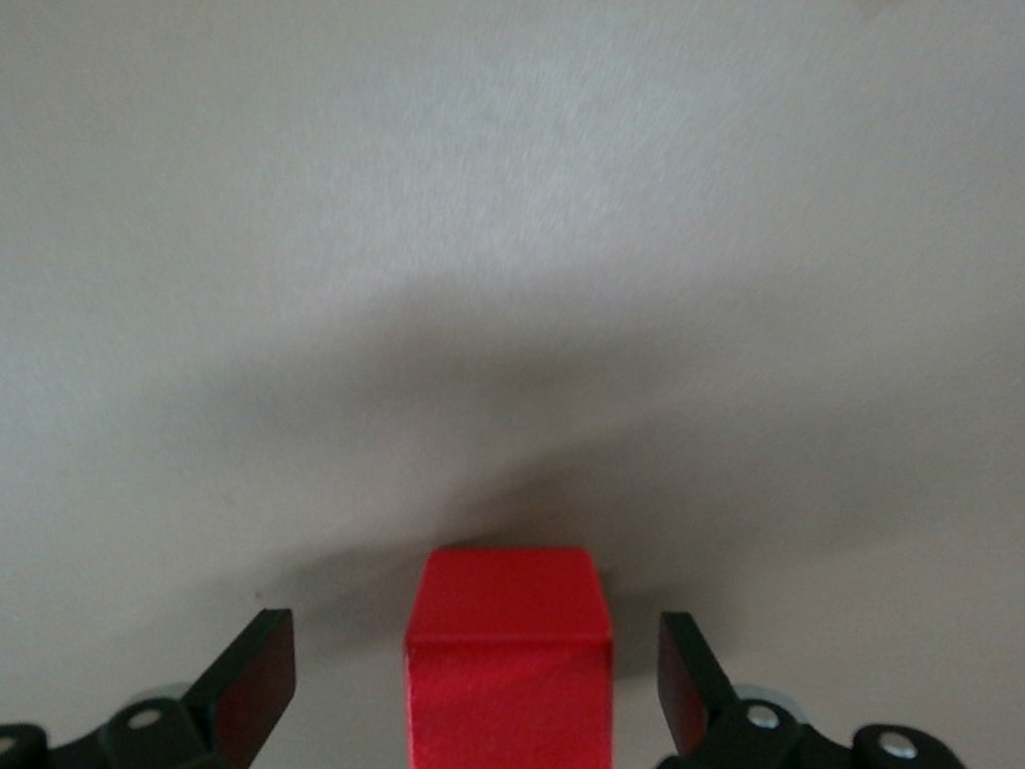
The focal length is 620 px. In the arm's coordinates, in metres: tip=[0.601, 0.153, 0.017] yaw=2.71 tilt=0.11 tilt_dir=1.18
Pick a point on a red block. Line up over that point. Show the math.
Red block: pixel (508, 657)
Where the gripper would land: (478, 626)
Error right in the image: about 0.008 m
Error up in the image: about 0.008 m (as if seen from straight overhead; perspective puts the point's pixel below the landing spot)
Image right, in the arm's axes = (cos(yaw), sin(yaw)) = (cos(2.71), sin(2.71)) = (-0.908, 0.418)
Image up, in the arm's axes = (-sin(yaw), cos(yaw)) = (-0.418, -0.908)
Move = error right * image right + error up * image up = 0.008 * (-0.908, 0.418) + 0.008 * (-0.418, -0.908) = (-0.011, -0.004) m
Target = tip + move = (0.601, 0.153) + (-0.011, -0.004) = (0.590, 0.149) m
Length of the move = sqrt((-0.011)^2 + (-0.004)^2) = 0.012 m
Lined up before the move (within 0.02 m)? 0.012 < 0.02, so yes
